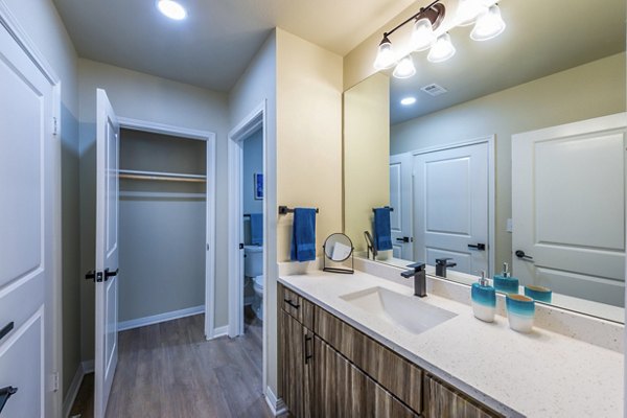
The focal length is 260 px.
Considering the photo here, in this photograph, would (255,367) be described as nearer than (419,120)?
No

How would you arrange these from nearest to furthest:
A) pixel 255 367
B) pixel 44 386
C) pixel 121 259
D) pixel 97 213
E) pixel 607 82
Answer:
pixel 607 82 < pixel 44 386 < pixel 97 213 < pixel 255 367 < pixel 121 259

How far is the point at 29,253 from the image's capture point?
1.13m

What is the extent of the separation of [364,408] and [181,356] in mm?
1868

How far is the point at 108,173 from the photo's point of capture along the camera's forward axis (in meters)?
1.69

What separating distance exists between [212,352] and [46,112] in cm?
206

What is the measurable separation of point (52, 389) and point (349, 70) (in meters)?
2.59

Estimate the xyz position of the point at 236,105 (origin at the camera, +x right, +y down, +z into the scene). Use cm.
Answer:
(-70, -95, 236)

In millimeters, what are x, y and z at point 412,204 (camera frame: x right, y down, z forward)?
(645, -31, 1691)

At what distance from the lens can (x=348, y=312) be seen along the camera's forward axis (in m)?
1.10

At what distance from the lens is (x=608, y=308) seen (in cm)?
90

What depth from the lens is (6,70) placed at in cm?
96

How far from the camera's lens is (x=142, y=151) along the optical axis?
2.81 metres

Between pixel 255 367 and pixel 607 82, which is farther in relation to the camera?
pixel 255 367

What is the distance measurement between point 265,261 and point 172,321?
6.18ft

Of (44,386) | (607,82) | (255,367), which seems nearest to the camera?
(607,82)

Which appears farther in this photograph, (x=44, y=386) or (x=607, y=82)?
(x=44, y=386)

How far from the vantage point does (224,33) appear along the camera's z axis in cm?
170

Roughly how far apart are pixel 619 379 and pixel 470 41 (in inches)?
56.5

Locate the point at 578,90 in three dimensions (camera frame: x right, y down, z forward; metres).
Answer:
(1.02, -0.46, 1.00)

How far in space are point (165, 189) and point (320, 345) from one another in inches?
98.4

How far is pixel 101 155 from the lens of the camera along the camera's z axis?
1.53 meters

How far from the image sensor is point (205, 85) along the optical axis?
2.41 m
